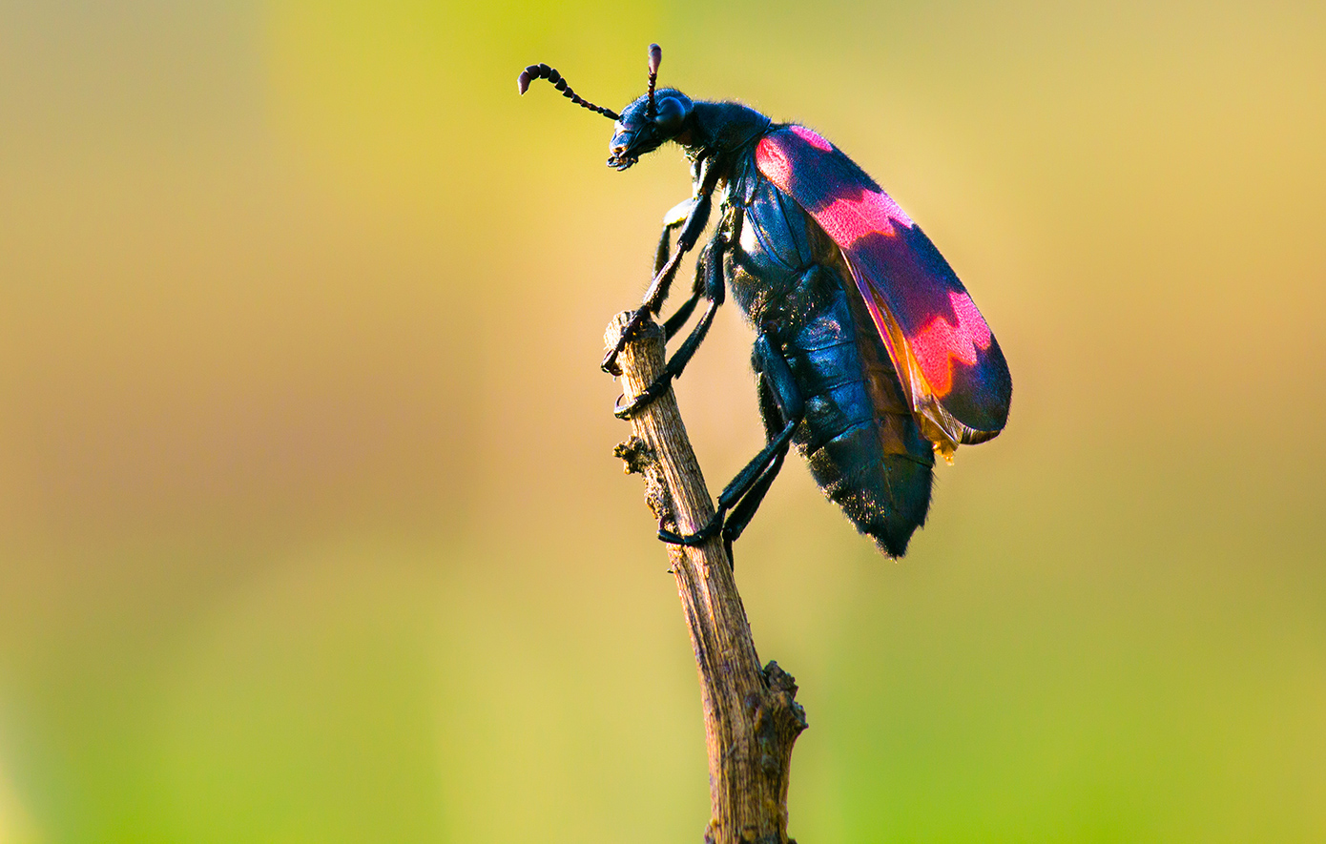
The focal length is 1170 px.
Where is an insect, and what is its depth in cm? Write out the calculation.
Pixel: (816, 310)
Edge pixels: (649, 51), (927, 509)
Size in pixels = √((927 − 649)² + (509 − 51)²) = 536 px
True size ≈ 2.6 cm
Distance = focal length × true size ÷ size in pixels = 1170 × 2.6 ÷ 536 = 5.7 cm
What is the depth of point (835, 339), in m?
0.057
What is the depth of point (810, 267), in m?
0.057
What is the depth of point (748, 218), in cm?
5.9
